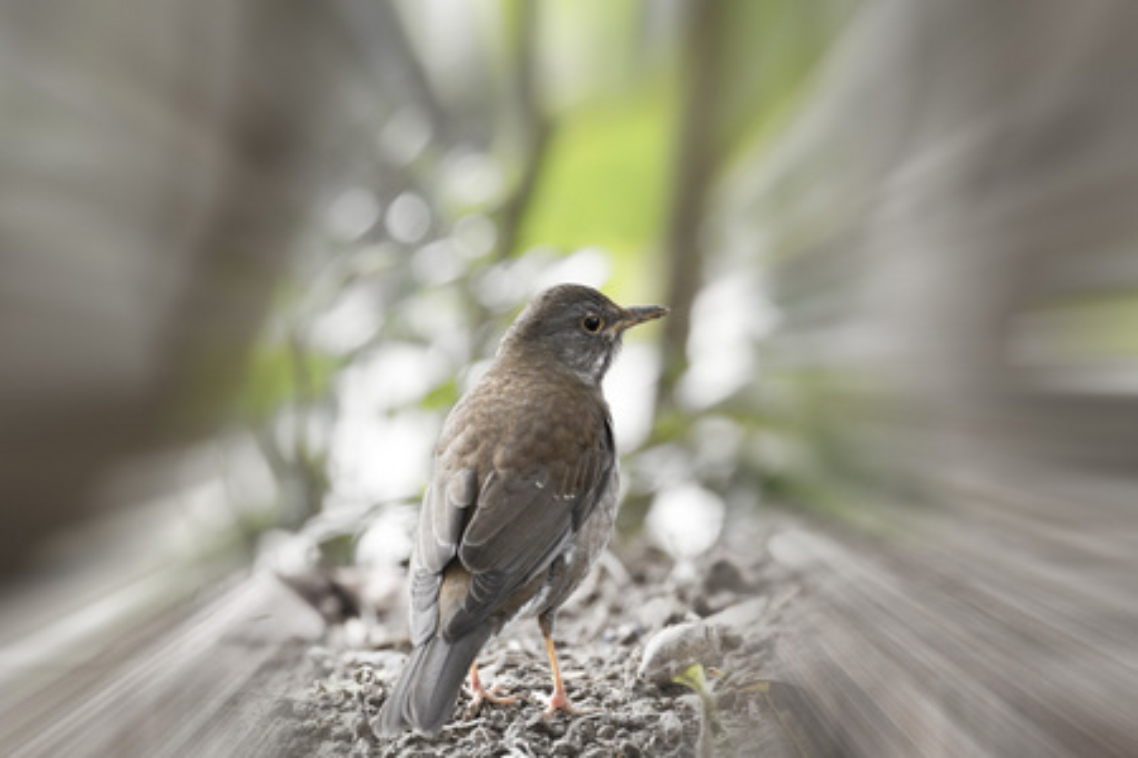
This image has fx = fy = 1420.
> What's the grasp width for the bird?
Around 3.6 inches.
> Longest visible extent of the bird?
Around 9.0 inches.
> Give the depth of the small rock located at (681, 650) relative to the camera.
Around 22.8 inches.
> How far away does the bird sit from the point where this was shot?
Around 26.5 inches.
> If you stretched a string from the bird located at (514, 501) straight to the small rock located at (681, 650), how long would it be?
Around 5.1 inches.
